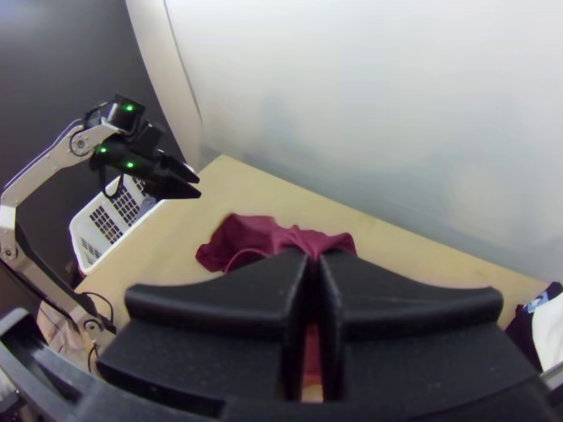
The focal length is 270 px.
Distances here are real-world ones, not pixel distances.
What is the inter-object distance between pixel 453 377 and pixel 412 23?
0.55m

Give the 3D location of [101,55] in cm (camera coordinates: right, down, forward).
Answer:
(-110.3, -84.3, 111.0)

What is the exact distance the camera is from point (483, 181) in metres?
0.48

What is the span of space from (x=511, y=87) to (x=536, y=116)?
7.9 centimetres

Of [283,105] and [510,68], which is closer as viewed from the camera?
[510,68]

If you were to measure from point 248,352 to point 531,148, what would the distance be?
1.946ft

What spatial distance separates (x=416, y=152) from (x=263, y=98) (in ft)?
1.66

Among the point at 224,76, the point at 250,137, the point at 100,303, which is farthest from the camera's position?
the point at 250,137

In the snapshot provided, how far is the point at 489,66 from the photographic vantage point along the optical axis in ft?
1.04

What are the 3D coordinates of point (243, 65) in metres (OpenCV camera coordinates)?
(-0.134, -0.462, 0.768)

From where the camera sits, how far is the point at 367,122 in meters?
0.61

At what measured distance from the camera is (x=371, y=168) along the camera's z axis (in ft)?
2.30

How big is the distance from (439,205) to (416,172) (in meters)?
0.12

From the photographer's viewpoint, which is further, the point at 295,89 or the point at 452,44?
the point at 295,89

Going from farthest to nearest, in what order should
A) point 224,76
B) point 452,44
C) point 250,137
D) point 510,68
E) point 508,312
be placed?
point 250,137
point 224,76
point 508,312
point 452,44
point 510,68

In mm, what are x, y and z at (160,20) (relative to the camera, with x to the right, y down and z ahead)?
(-599, -842, 917)

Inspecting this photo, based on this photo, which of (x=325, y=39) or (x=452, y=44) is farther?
(x=325, y=39)

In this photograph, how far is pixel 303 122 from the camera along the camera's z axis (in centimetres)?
76.5

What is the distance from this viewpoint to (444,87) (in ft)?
1.35

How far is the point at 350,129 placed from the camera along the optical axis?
2.161ft

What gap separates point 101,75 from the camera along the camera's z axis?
1174mm

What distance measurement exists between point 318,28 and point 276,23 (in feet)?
0.45

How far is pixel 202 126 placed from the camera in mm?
1282
